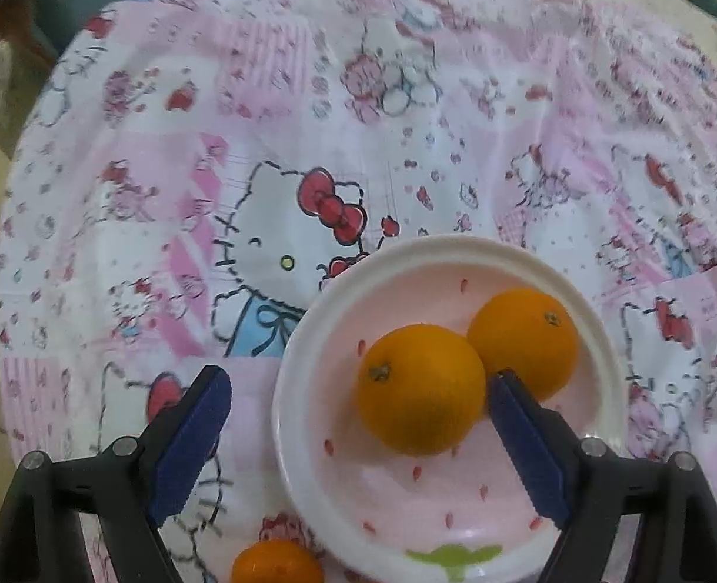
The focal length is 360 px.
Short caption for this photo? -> Oranges and a bowl on Hello Kitty fabric
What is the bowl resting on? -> A Hello Kitty patterned cloth
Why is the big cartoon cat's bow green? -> The big cartoon cat's bow is red, not green.
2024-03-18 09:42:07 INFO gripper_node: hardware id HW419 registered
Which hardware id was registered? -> The registered hardware id was HW419.
Which of the two, point (595, 228) or point (125, 399), is further from the camera? -> Point (595, 228)
